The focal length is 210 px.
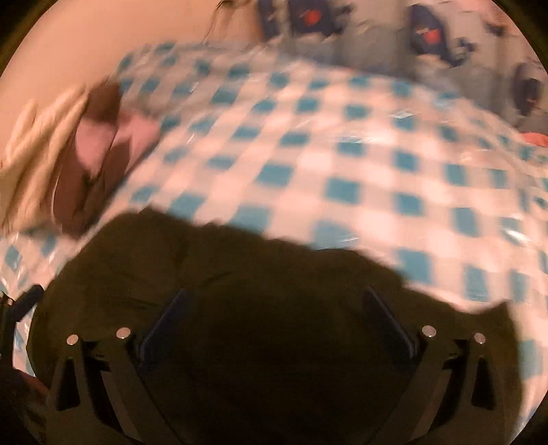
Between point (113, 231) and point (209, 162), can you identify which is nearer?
point (113, 231)

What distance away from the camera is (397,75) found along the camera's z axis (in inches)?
18.81

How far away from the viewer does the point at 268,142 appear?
403 millimetres

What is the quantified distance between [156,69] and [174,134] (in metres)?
0.254

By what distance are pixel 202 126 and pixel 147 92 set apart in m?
0.222

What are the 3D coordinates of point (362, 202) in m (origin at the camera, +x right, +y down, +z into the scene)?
(0.131, -0.040, 0.293)

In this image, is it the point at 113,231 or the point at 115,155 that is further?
the point at 115,155

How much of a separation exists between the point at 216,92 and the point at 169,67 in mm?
193

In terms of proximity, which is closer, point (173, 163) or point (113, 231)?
point (113, 231)

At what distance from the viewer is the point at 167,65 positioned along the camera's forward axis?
1.372 feet

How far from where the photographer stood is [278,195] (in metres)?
0.310

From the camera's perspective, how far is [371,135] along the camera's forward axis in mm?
365

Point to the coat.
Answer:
(240, 274)

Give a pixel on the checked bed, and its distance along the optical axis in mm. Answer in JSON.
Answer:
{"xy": [325, 137], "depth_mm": 386}

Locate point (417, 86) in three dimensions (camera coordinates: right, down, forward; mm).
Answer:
(375, -376, 361)

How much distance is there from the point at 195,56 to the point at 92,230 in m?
0.548

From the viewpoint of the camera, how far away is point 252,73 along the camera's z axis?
18.67 inches

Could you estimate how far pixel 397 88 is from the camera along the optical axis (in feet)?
1.228

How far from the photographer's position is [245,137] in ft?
1.394
